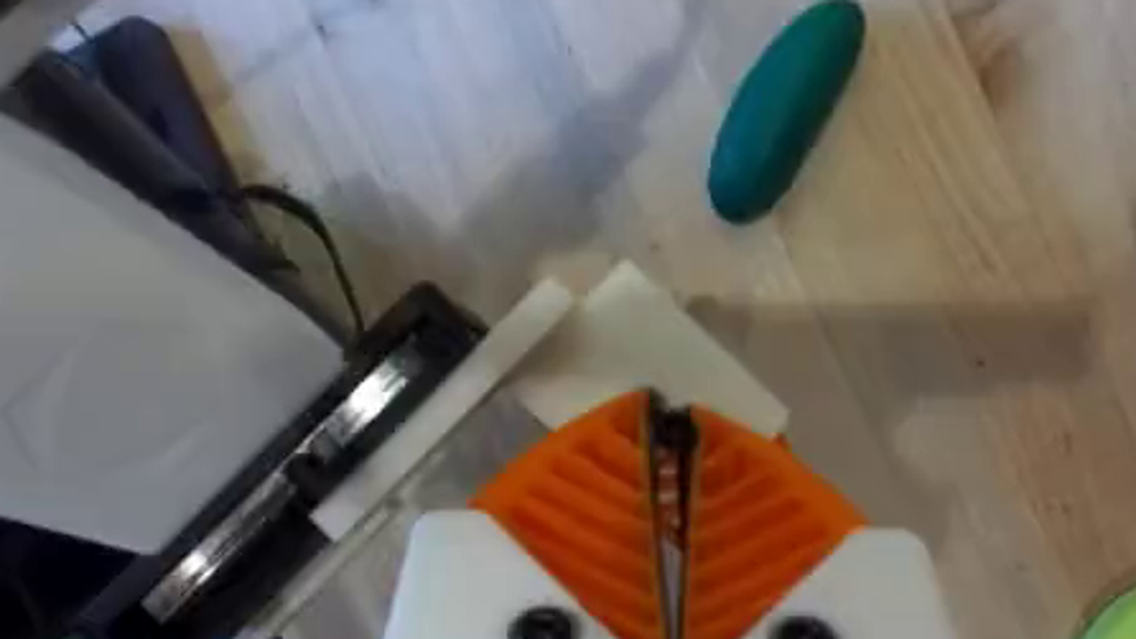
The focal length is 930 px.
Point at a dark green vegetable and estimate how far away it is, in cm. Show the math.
Pixel: (793, 85)
Edge pixels: (743, 85), (821, 128)
Size in pixels = √((821 − 743)² + (128 − 85)²) = 89 px
Real size ≈ 3.3 cm
Distance = focal length × real size / size in pixels = 930 × 3.3 / 89 = 34.5 cm
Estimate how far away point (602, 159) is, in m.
0.372
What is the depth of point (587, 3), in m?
0.368
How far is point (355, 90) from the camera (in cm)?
38.0
